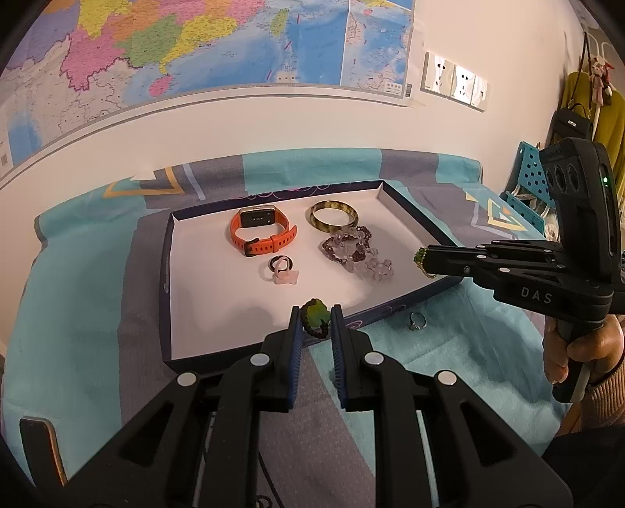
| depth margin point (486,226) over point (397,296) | 4.5 inches |
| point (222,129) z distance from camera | 12.1 inches |
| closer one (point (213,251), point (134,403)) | Point (134,403) |
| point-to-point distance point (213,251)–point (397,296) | 7.7 inches |
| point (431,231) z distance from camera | 10.7 inches |
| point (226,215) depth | 10.8 inches |
